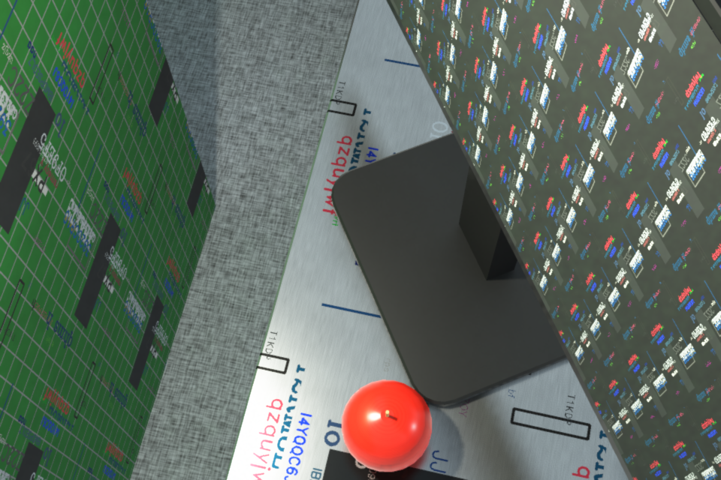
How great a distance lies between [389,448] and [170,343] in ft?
3.139

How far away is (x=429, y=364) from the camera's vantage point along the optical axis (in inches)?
31.77

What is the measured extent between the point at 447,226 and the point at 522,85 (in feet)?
1.000

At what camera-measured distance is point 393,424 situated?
2.415 feet

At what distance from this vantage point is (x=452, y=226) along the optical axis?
0.854 metres

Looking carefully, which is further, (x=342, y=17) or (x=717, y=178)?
(x=342, y=17)

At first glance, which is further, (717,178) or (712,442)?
(712,442)

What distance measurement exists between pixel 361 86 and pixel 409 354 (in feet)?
0.843

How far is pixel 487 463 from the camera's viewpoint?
2.577ft

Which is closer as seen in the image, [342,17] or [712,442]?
[712,442]

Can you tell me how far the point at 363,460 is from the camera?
748mm

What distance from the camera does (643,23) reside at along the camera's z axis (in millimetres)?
402

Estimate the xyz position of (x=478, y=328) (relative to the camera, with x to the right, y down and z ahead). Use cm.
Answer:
(9.4, 7.1, 81.8)

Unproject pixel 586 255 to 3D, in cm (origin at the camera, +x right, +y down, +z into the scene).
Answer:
(12.3, 0.8, 55.9)

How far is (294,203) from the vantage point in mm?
1746

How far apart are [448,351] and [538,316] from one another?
7.8cm

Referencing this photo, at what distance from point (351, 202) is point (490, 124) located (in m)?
0.245

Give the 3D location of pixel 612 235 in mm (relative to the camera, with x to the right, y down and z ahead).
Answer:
(126, -2, 513)

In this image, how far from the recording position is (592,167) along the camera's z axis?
0.505 meters

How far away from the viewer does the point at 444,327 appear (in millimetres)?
819

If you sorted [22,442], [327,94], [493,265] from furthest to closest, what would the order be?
[327,94] > [22,442] > [493,265]

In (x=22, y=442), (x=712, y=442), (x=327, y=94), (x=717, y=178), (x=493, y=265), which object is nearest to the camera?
(x=717, y=178)

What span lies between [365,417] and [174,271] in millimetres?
888
